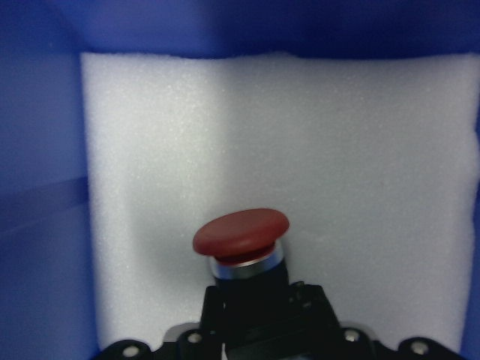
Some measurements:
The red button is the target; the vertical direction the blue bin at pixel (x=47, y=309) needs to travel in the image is up.
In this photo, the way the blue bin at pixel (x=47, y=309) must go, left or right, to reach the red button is right.
